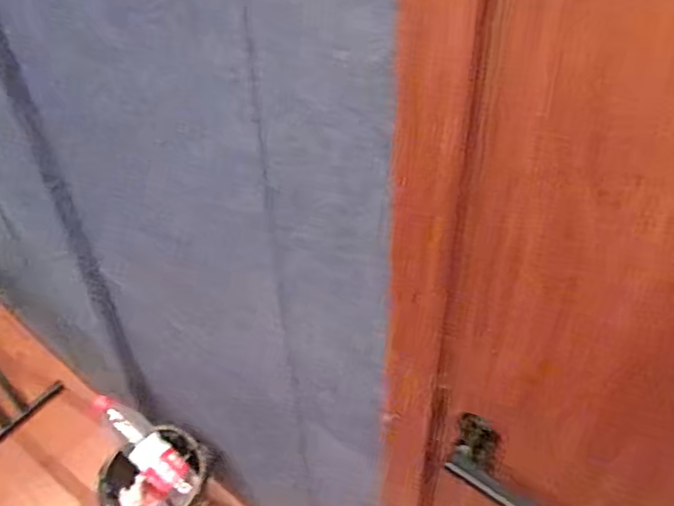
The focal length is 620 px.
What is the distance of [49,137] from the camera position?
1123 millimetres

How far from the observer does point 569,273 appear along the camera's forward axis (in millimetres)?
535

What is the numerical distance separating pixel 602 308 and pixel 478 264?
0.108 metres

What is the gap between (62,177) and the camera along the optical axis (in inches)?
47.41

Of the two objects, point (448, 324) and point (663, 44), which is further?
point (448, 324)

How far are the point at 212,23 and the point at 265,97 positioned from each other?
0.331ft

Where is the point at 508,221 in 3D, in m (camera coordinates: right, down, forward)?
(0.144, -0.027, 0.538)

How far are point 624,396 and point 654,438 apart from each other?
46mm

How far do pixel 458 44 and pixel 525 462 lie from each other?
48.1cm

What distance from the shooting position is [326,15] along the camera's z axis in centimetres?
53.1

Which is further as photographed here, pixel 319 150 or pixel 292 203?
pixel 292 203

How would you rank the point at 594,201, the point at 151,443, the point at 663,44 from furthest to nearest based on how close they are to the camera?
1. the point at 151,443
2. the point at 594,201
3. the point at 663,44

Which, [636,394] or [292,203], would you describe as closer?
[636,394]

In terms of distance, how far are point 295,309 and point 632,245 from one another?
473 mm

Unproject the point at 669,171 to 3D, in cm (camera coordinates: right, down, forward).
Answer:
(22.1, -5.5, 43.7)

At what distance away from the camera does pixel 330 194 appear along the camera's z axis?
66.0 centimetres

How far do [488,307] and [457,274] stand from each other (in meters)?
0.045

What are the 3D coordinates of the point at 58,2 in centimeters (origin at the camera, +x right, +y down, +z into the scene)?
(-38.2, -34.4, 81.3)

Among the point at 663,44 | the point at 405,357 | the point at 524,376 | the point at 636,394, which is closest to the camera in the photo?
the point at 663,44

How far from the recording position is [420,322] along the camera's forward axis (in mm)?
670

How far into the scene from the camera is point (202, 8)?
650mm

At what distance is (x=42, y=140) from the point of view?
113.0 cm

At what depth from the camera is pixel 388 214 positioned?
60.5cm
